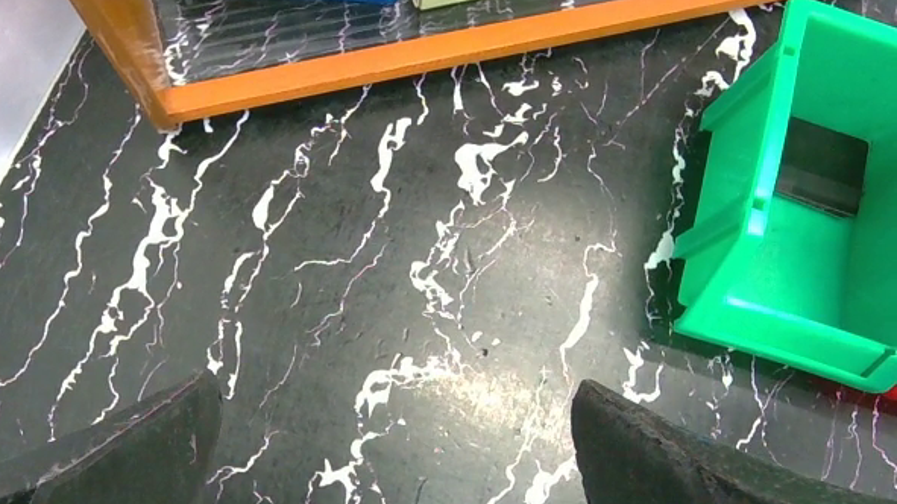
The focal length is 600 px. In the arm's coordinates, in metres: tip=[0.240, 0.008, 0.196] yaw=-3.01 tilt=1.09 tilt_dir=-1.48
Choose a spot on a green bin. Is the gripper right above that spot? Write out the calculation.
Green bin: at (791, 272)
Going straight down, the gripper lands at: (374, 425)
Offset right in the image: about 0.253 m
Offset up in the image: about 0.093 m
Image right, in the arm's axes = (cos(yaw), sin(yaw)) = (cos(-3.01), sin(-3.01)) = (-0.991, -0.131)
Image up, in the arm's axes = (-sin(yaw), cos(yaw)) = (0.131, -0.991)
Move = offset right * image right + offset up * image up = 0.253 * (-0.991, -0.131) + 0.093 * (0.131, -0.991) = (-0.239, -0.125) m
New position = tip + move = (0.240, 0.008) + (-0.239, -0.125) = (0.001, -0.117) m
Length of the move = sqrt((-0.239)^2 + (-0.125)^2) = 0.270 m
Lined up (within 0.02 m)? 0.270 >= 0.02, so no
